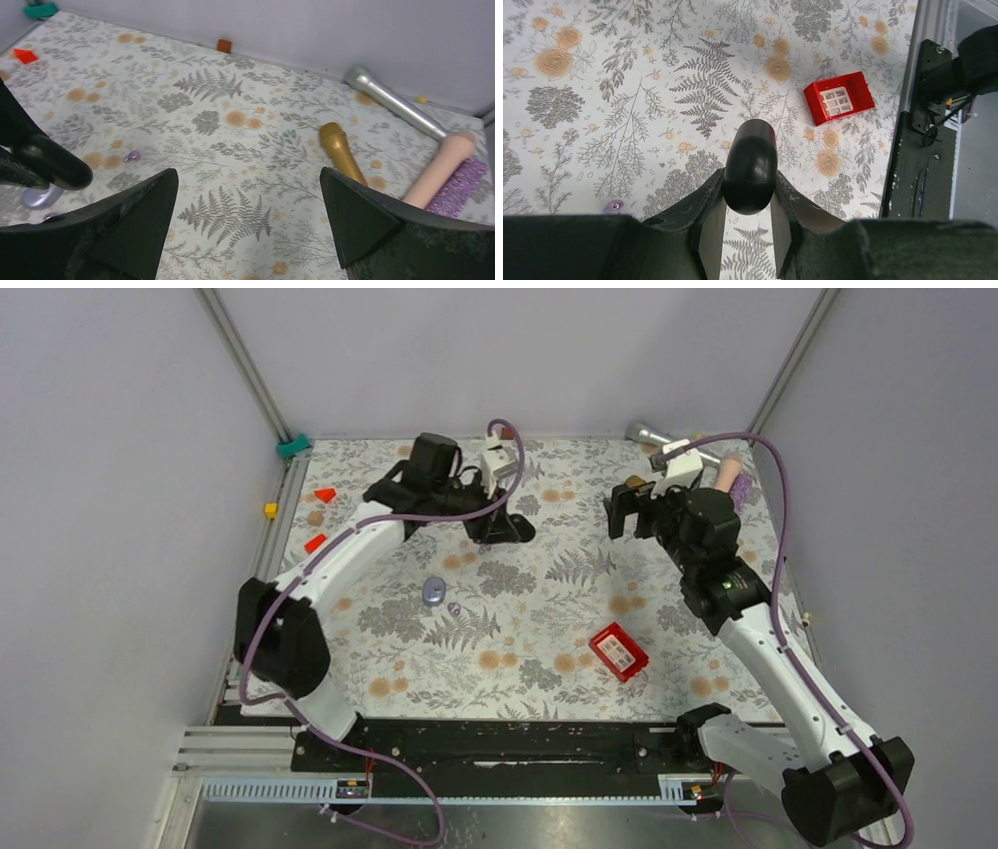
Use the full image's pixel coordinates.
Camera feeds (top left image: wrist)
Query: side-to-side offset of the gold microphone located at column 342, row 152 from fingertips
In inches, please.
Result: From here, 6.5 inches right.
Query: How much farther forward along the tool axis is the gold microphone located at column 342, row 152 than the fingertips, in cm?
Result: Looks like 19.6 centimetres.
